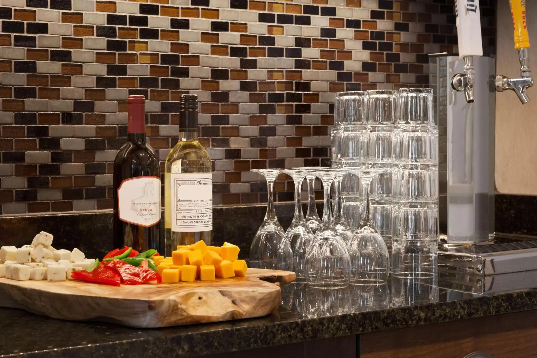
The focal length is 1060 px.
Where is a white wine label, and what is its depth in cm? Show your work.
Location: (191, 202)
Edge pixels: (191, 174), (191, 230)
Span in pixels = 230 - 174 = 56 px
Actual span ≈ 9.0 cm
Depth = focal length * actual span / span in pixels = 1060 * 9.0 / 56 = 170.4 cm
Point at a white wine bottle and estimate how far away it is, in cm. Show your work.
Location: (187, 184)
Edge pixels: (185, 244), (190, 94)
Span in pixels = sqrt((190 - 185)^2 + (244 - 94)^2) = 150 px
Actual span ≈ 24.0 cm
Depth = focal length * actual span / span in pixels = 1060 * 24.0 / 150 = 169.6 cm
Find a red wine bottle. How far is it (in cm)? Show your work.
Location: (137, 185)
Edge pixels: (136, 95), (137, 250)
Span in pixels = sqrt((137 - 136)^2 + (250 - 95)^2) = 155 px
Actual span ≈ 24.5 cm
Depth = focal length * actual span / span in pixels = 1060 * 24.5 / 155 = 167.5 cm
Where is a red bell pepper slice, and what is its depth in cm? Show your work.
Location: (98, 276)
Edge pixels: (71, 273), (120, 278)
Span in pixels = sqrt((120 - 71)^2 + (278 - 273)^2) = 49 px
Actual span ≈ 7.0 cm
Depth = focal length * actual span / span in pixels = 1060 * 7.0 / 49 = 151.4 cm
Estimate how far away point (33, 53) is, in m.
1.866
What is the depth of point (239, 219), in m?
2.059
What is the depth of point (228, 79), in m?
2.065
